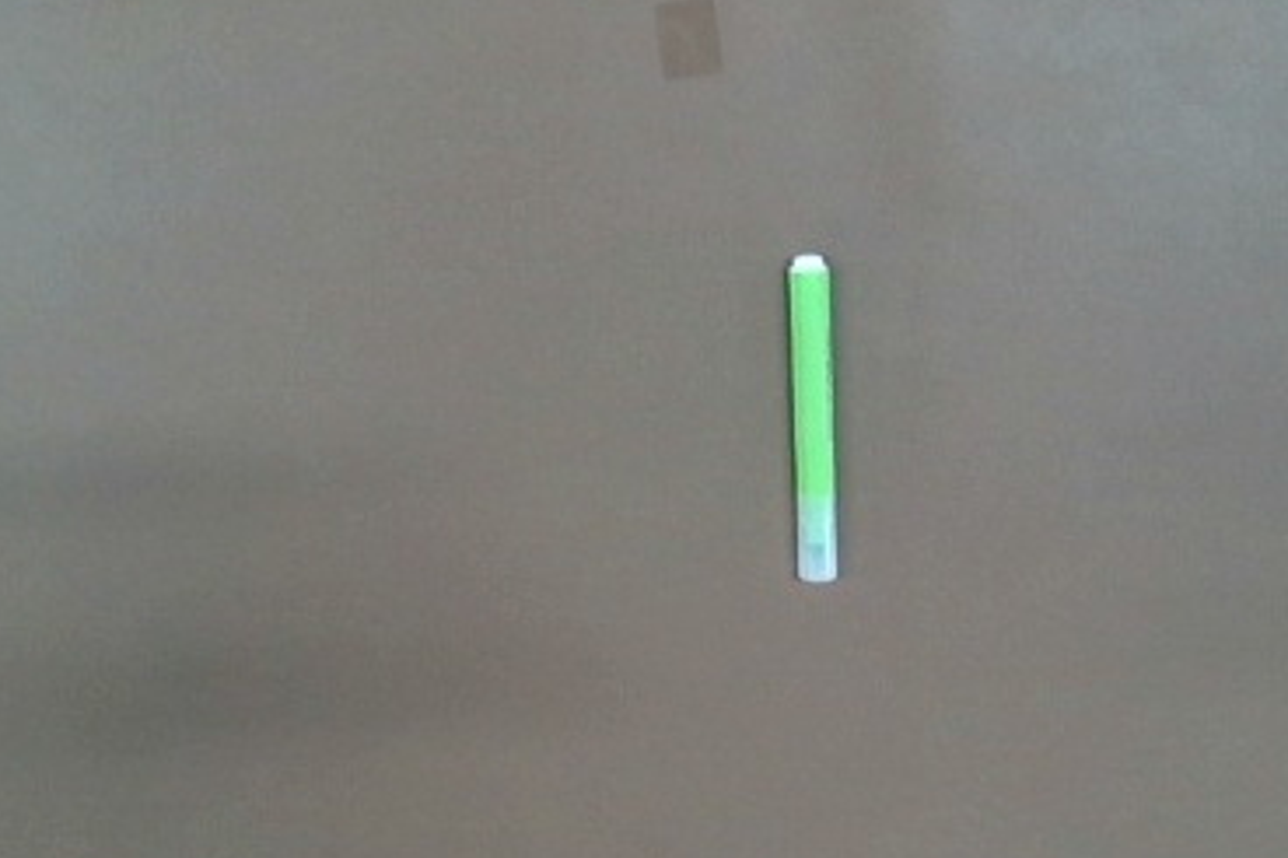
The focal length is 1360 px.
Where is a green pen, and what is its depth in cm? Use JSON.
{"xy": [810, 274], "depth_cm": 54.0}
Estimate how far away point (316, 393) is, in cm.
55.5
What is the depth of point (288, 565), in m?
0.565
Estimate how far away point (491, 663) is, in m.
0.569
